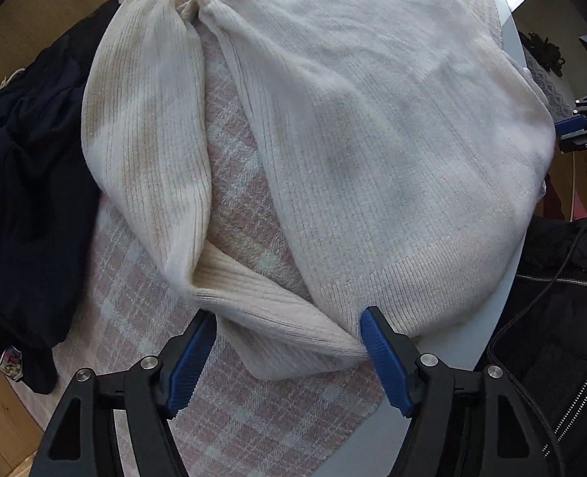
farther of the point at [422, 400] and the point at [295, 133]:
point at [295, 133]
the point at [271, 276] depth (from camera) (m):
0.141
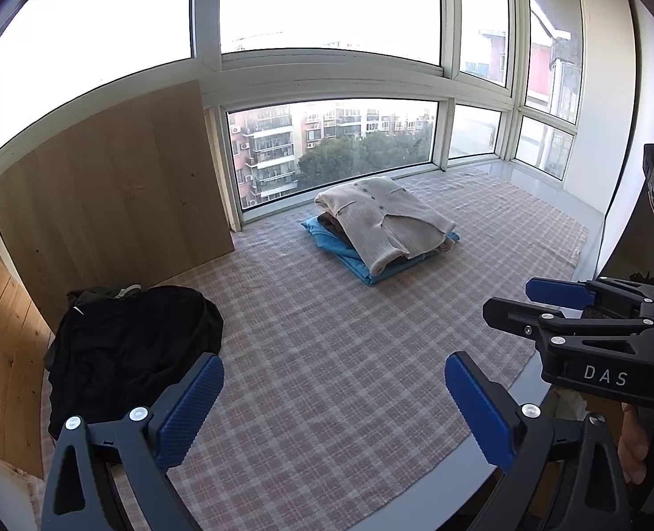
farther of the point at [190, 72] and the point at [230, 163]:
point at [230, 163]
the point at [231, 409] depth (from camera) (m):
0.336
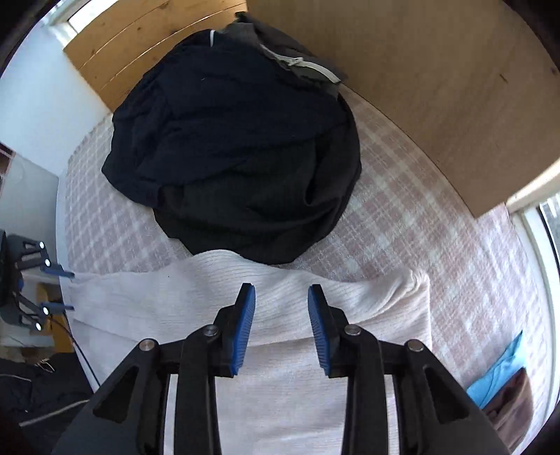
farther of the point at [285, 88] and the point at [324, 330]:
point at [285, 88]
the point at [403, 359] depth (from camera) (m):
0.062
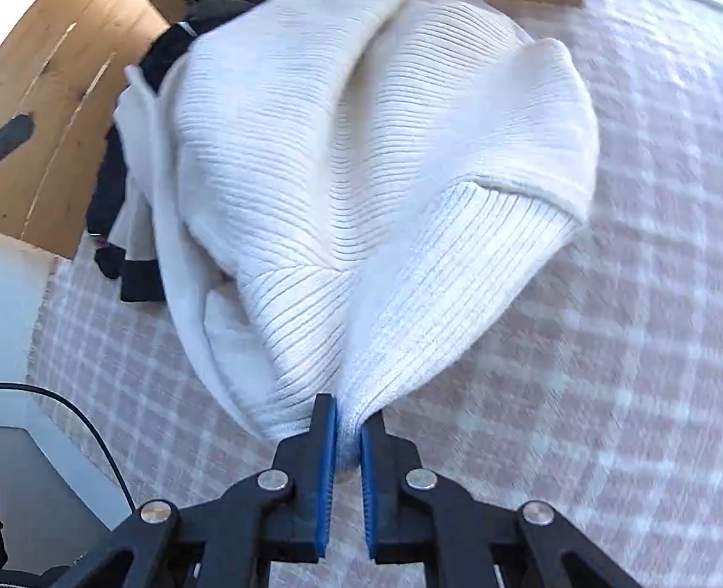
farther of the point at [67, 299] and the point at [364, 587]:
point at [67, 299]
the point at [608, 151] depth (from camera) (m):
0.228
